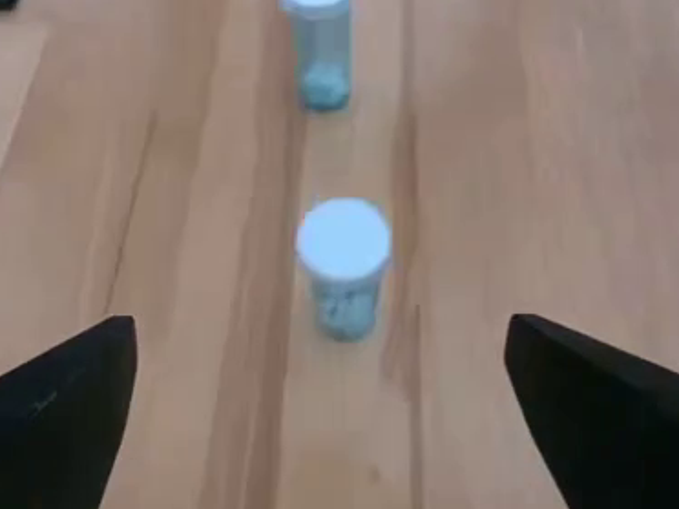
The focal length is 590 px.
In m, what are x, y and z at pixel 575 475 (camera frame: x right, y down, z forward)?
(0.034, 0.033, 0.093)

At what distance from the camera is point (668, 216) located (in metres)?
0.24

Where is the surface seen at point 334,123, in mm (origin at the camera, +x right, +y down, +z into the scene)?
(-3, -58, 260)

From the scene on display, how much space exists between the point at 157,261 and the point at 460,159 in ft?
0.43

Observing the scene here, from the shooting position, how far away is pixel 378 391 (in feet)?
0.69

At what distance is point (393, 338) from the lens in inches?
8.59

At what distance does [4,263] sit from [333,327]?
0.466 ft

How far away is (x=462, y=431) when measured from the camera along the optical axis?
0.20m

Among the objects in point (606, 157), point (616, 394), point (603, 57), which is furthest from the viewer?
point (603, 57)

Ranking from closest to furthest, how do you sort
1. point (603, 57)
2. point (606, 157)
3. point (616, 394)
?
point (616, 394) → point (606, 157) → point (603, 57)

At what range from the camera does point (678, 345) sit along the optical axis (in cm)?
21.7

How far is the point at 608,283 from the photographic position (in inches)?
8.92

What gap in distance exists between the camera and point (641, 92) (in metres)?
0.26

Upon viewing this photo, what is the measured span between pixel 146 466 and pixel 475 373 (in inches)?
4.65

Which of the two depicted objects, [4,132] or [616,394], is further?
[4,132]

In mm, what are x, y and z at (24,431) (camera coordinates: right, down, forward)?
(-36, 20, 64)

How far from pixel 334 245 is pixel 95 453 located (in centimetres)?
9.5

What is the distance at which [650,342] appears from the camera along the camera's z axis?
0.713 ft

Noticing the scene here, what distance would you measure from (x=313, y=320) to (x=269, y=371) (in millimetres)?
25

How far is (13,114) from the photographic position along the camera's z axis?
0.27 meters

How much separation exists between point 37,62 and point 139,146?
8.4 cm

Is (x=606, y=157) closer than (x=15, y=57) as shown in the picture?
Yes

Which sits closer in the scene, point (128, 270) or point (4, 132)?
point (128, 270)
